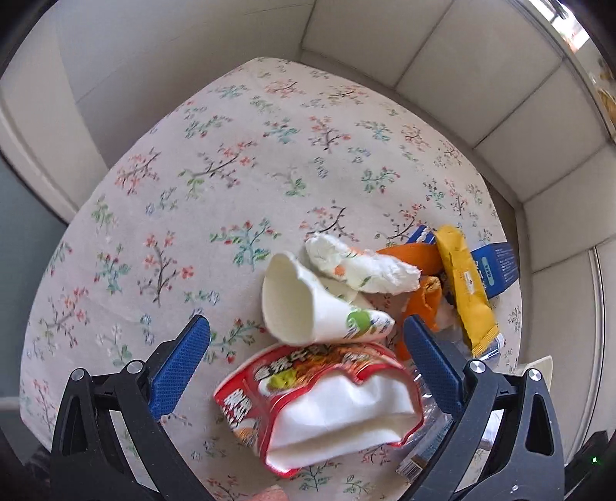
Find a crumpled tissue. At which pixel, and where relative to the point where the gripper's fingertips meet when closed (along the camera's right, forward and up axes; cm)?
[358,262], offset (3.6, 3.3, 2.7)

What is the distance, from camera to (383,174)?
0.25 metres

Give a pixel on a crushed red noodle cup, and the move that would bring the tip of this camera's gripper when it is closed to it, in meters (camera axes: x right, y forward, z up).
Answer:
(327, 405), offset (0.009, -0.041, -0.033)

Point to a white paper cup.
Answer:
(308, 305)

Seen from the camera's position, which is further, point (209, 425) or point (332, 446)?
point (209, 425)

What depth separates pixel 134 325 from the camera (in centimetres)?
14.4

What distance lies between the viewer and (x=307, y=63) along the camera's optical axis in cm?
73.6

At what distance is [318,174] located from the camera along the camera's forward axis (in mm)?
227

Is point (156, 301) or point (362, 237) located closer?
point (156, 301)

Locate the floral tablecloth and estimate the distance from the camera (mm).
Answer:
(231,174), 207 mm

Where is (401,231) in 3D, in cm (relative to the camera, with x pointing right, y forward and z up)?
(9.9, 23.7, 2.2)

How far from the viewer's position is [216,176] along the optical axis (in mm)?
202

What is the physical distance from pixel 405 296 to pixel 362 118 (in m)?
0.23

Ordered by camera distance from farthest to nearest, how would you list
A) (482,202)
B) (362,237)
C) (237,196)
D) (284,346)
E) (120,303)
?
(482,202)
(362,237)
(237,196)
(120,303)
(284,346)

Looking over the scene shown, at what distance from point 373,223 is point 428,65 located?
75.6 cm

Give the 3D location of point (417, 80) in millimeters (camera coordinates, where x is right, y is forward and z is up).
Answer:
(390, 611, 605)

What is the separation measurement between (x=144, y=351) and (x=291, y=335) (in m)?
0.12

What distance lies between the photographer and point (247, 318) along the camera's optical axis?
0.17m

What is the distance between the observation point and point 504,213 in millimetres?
777

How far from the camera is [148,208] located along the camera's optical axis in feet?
0.58

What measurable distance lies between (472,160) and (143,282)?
1.11 meters
